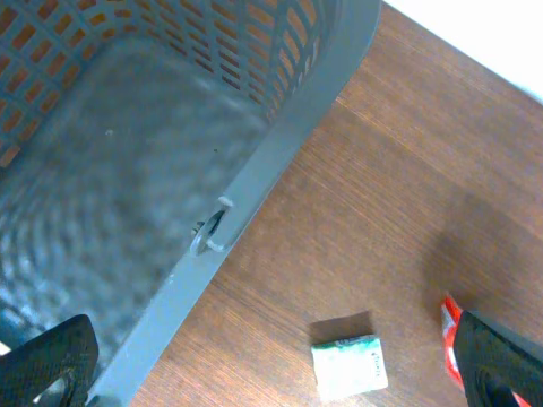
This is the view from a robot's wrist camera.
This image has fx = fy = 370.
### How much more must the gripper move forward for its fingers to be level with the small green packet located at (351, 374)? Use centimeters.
20.4

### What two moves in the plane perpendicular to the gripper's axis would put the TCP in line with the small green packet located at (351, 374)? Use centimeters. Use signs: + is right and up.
(8.0, -26.8)

